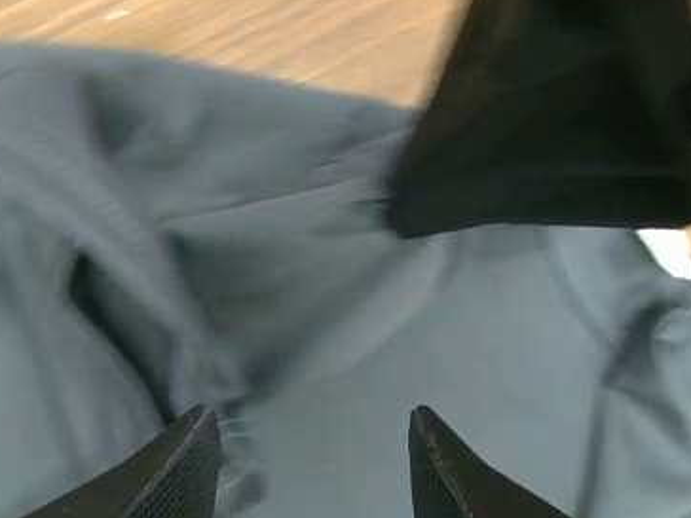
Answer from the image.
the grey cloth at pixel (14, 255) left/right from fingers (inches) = 3 to the left
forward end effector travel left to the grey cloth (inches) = 3
